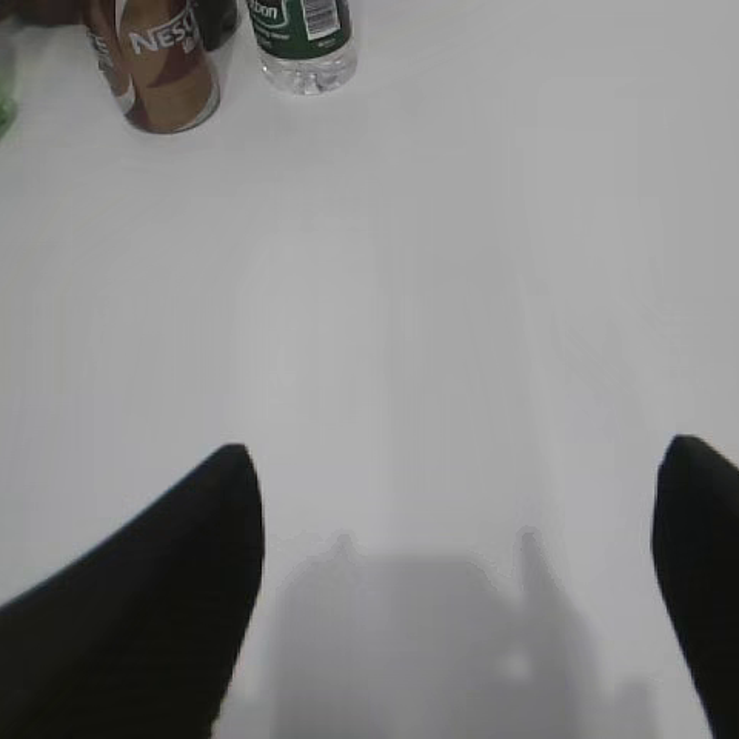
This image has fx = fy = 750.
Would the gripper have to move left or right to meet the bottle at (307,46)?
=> Left.
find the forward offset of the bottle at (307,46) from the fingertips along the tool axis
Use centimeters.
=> 25.3 centimeters.
